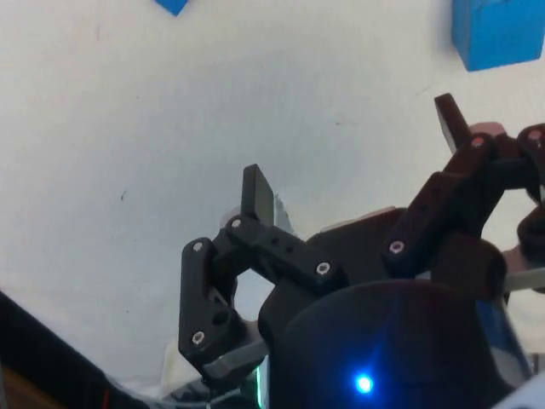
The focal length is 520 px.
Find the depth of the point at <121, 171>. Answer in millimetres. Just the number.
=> 492
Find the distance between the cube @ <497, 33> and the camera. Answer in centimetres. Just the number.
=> 33.9
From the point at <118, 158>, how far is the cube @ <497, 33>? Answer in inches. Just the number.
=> 12.9
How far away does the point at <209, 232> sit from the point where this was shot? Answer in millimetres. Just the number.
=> 554
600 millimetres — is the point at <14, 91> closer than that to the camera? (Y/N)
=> Y.
